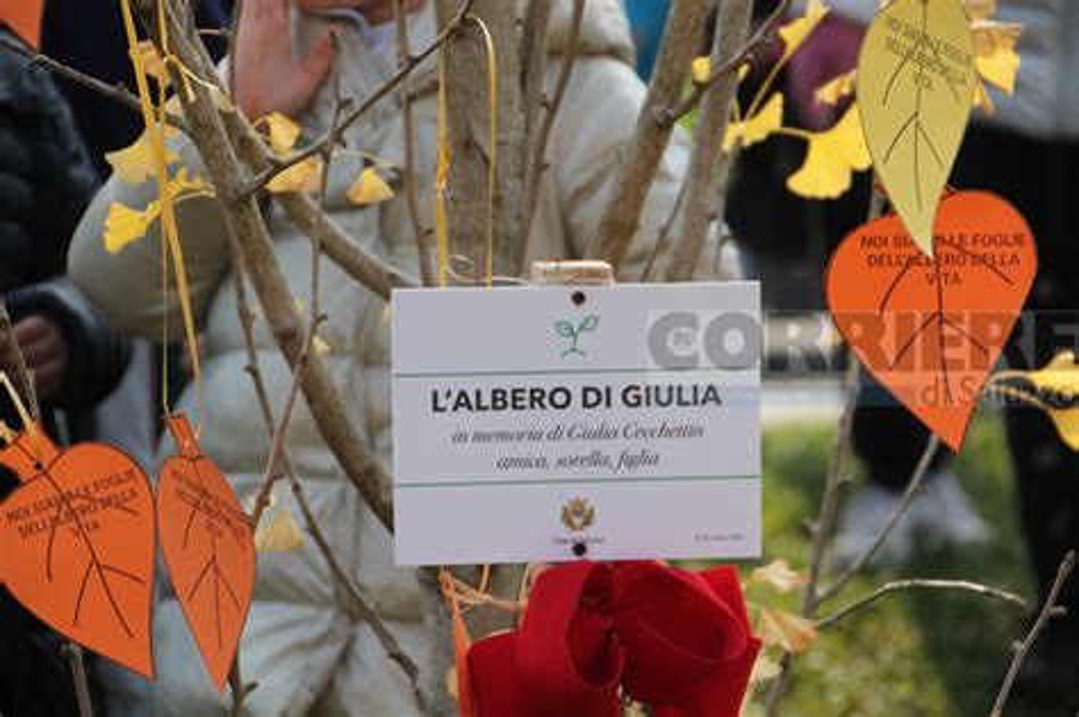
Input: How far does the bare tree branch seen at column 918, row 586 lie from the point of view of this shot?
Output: About 2.13 m
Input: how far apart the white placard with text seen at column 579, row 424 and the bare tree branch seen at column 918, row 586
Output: About 0.38 m
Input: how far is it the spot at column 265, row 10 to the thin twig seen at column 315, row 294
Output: About 0.50 m
